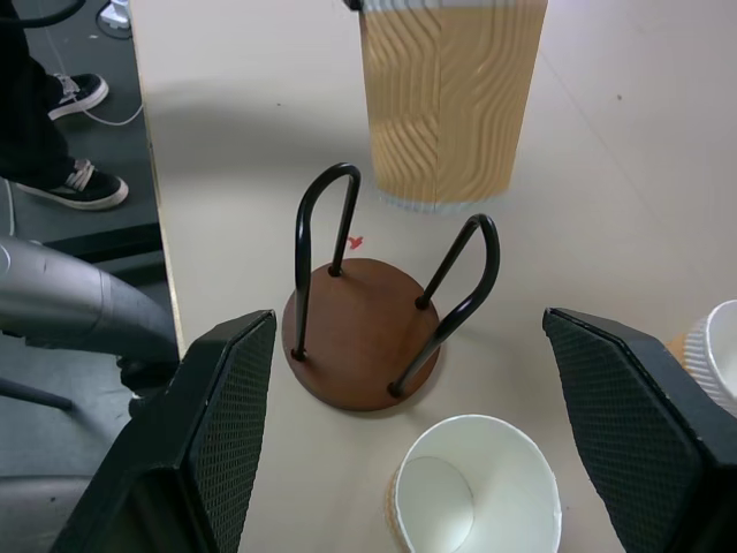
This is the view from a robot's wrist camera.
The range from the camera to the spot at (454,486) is 26 centimetres.
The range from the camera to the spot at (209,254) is 32 centimetres.
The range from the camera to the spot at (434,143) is 16 centimetres.
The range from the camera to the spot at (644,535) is 7 centimetres.
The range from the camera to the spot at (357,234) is 34 centimetres.
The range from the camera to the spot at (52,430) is 98 centimetres.
